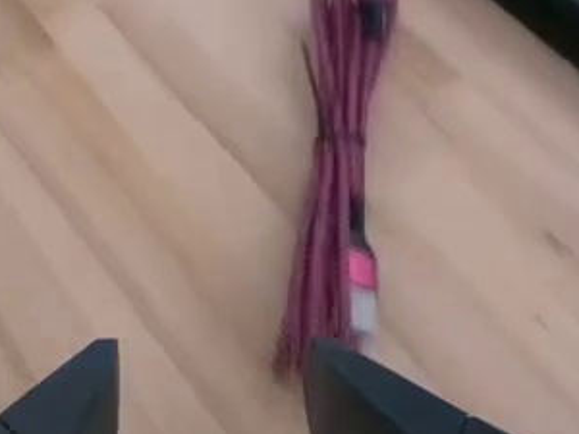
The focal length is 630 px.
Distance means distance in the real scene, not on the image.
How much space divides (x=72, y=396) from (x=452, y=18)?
0.748ft

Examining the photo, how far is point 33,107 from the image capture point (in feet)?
0.665

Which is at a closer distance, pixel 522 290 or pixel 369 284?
pixel 369 284

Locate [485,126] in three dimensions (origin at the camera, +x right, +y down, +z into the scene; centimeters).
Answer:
(6.5, -3.1, 23.5)

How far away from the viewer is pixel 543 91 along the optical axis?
0.816 feet

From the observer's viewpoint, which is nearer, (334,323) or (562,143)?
(334,323)

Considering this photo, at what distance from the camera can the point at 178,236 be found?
0.621 feet

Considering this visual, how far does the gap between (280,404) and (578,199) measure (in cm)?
12.3

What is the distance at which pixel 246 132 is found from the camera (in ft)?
0.702

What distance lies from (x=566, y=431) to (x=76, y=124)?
0.171 metres

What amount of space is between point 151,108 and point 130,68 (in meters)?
0.020

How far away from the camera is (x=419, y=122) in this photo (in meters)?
0.231

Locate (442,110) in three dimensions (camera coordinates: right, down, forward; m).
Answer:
(0.051, -0.036, 0.235)

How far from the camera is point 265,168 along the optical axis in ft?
0.683

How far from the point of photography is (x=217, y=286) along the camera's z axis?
18.3 centimetres

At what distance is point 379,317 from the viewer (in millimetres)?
189

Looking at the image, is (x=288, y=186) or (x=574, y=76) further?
(x=574, y=76)
